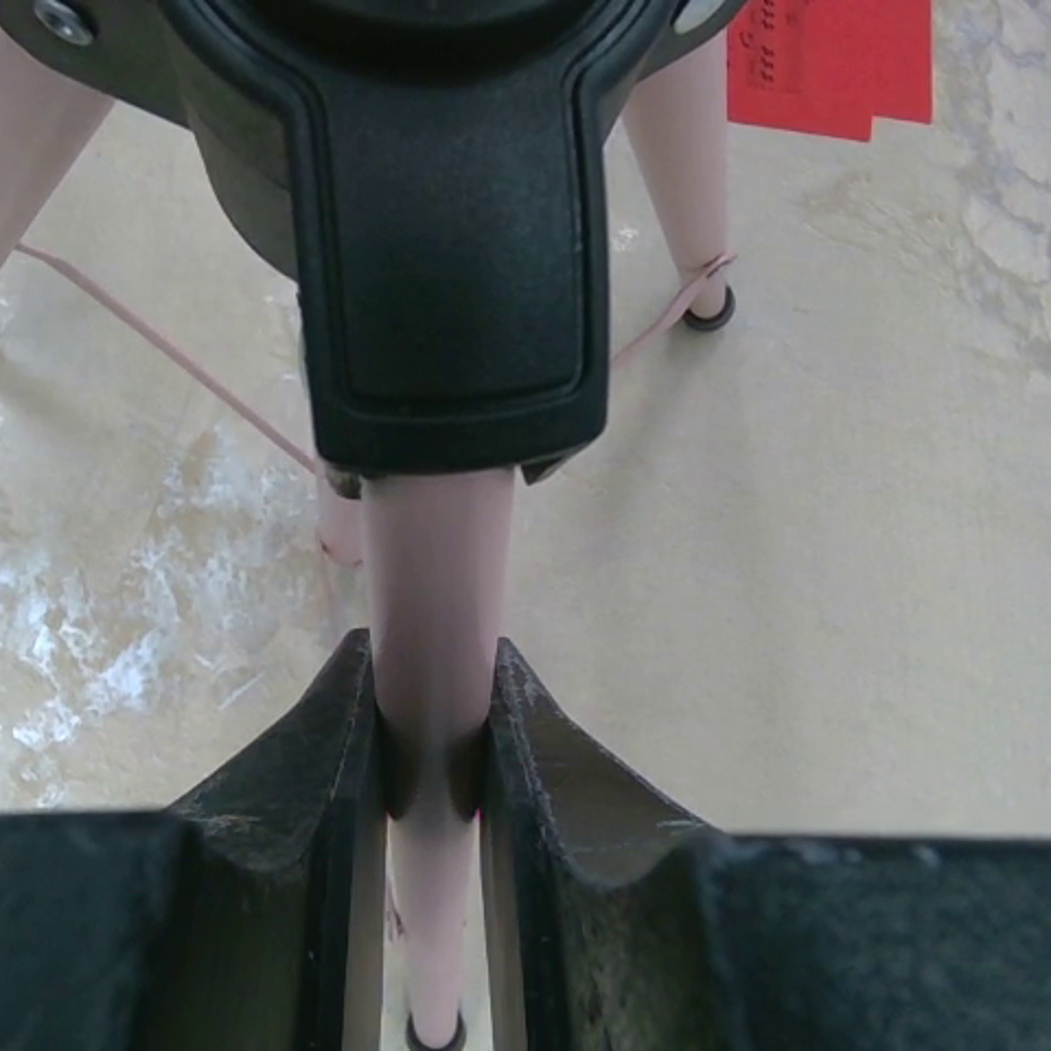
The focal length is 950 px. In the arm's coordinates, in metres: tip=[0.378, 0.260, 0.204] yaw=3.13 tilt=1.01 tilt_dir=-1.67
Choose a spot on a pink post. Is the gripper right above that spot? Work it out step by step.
Pink post: pixel (434, 515)
Where the gripper would land: (360, 717)
Error right in the image ≈ -0.007 m, after correcting for the viewing angle (in raw pixels, the point is right of the landing spot)
Error up in the image ≈ 0.017 m
Image right, in the arm's axes = (cos(yaw), sin(yaw)) = (cos(3.13), sin(3.13)) = (-1.000, 0.012)
Image up, in the arm's axes = (-sin(yaw), cos(yaw)) = (-0.012, -1.000)
Move = error right · image right + error up · image up = -0.007 · (-1.000, 0.012) + 0.017 · (-0.012, -1.000) = (0.007, -0.017) m
New position = tip + move = (0.378, 0.260) + (0.007, -0.017) = (0.385, 0.243) m
Length of the move = √(0.007² + (-0.017)²) = 0.018 m
Lined up (within 0.02 m)? 0.018 < 0.02, so yes
